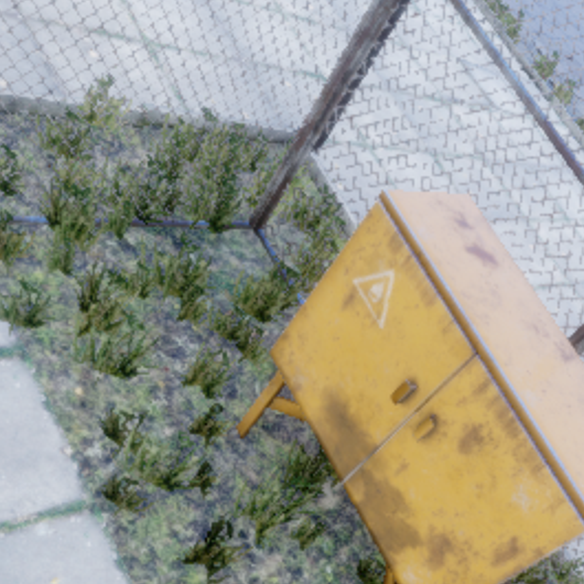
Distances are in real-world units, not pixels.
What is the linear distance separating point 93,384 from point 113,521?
87 cm

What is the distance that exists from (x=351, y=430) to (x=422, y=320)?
808 mm

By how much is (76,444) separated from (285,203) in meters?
2.64

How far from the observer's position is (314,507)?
14.8 feet

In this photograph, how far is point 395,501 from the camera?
3.44 meters

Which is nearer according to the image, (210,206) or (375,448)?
(375,448)

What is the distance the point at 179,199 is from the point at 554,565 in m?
3.91

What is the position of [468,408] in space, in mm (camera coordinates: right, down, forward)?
(787, 520, 3021)

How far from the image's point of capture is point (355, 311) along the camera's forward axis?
11.7ft

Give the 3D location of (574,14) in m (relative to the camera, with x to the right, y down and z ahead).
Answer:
(6.36, -6.14, 15.84)

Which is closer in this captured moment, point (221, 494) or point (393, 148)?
point (221, 494)

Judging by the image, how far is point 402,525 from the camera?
11.2ft

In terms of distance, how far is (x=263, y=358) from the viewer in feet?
17.0

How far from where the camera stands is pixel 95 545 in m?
3.83

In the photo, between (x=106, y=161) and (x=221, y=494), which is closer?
(x=221, y=494)

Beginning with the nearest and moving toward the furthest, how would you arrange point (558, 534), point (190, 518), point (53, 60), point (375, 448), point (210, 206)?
point (558, 534), point (375, 448), point (190, 518), point (210, 206), point (53, 60)

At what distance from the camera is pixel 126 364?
451cm

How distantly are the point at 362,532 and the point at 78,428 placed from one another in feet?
6.00

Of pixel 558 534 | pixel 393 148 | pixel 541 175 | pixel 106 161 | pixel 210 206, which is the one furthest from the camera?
pixel 541 175

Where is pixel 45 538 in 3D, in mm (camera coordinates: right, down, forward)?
(-1203, 1267, 3767)

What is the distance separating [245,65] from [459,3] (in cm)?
368

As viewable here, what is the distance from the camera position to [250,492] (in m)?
4.41

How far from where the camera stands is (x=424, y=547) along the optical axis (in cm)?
331
